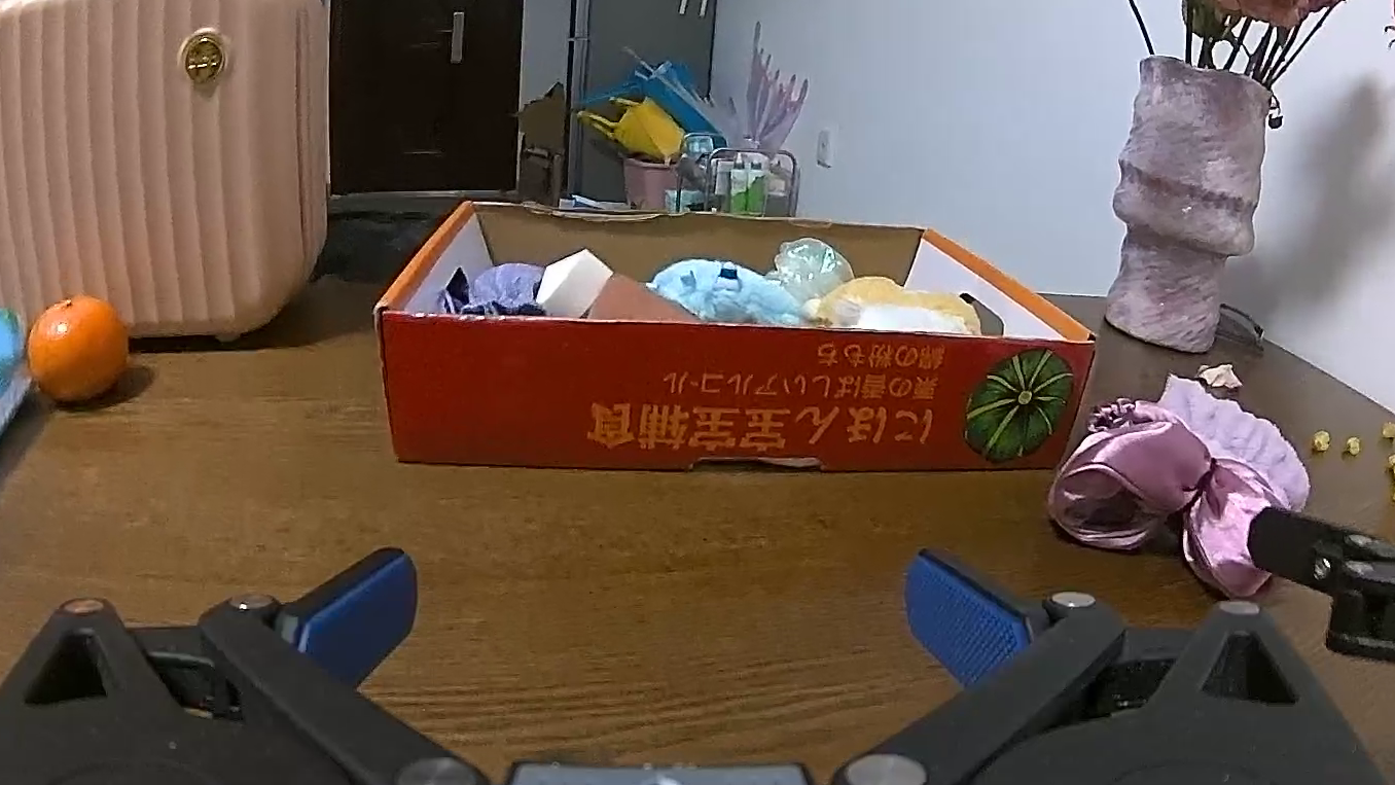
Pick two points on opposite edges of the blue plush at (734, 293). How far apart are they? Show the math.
Real size ≈ 8.3 cm
Endpoints: (649, 285), (796, 299)
Size in pixels = √((796 − 649)² + (299 − 285)²) = 148 px
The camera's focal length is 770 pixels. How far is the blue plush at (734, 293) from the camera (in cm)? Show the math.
Depth = focal length × real size / size in pixels = 770 × 8.3 / 148 = 43.2 cm
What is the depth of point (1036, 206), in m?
1.080
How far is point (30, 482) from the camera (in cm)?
26.9
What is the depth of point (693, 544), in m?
0.289
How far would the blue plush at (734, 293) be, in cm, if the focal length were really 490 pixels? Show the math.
Depth = focal length × real size / size in pixels = 490 × 8.3 / 148 = 27.5 cm
